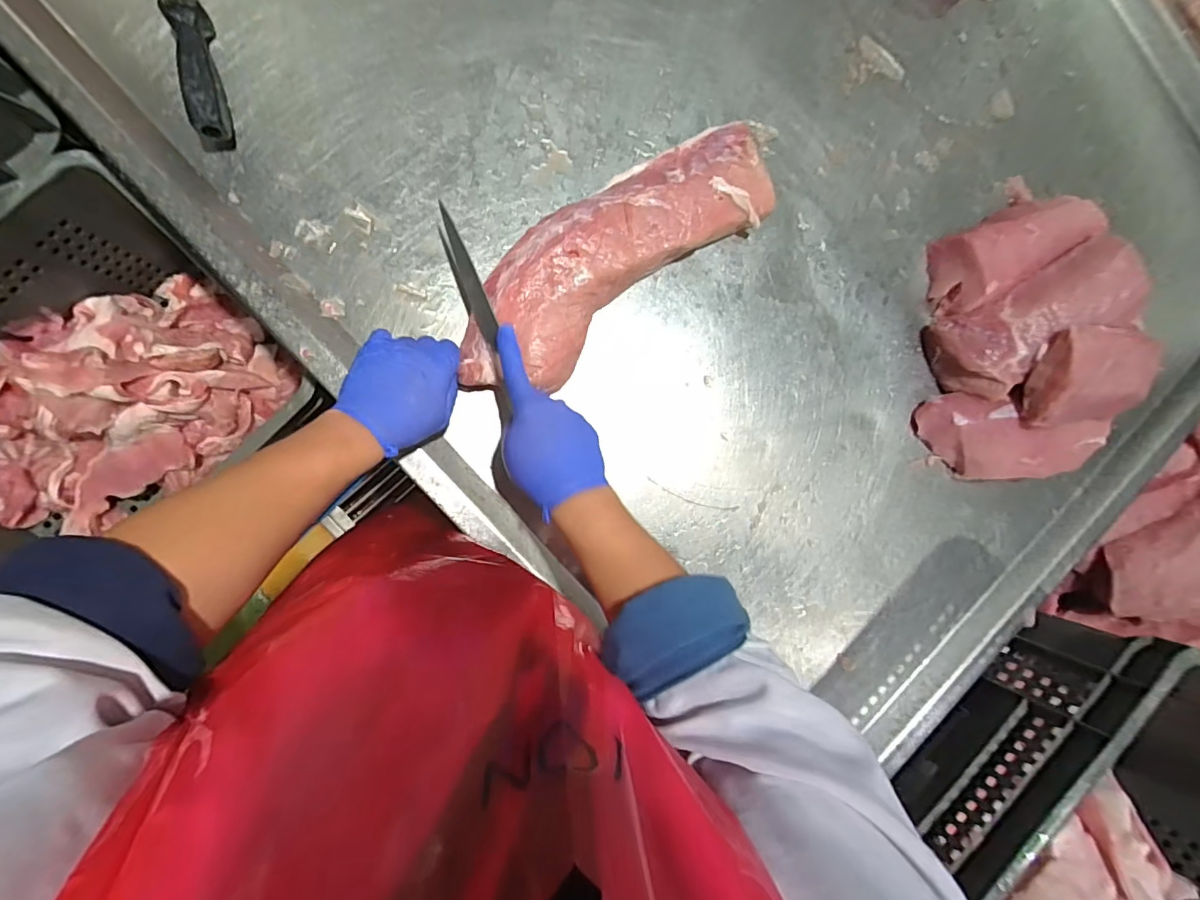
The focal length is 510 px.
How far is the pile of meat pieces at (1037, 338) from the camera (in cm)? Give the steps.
Endpoints: (1028, 198), (1028, 479)
Physical size ≈ 33.3 cm
Apparent size = 479 - 198 = 281 px
Depth = focal length × physical size / apparent size = 510 × 33.3 / 281 = 60.4 cm
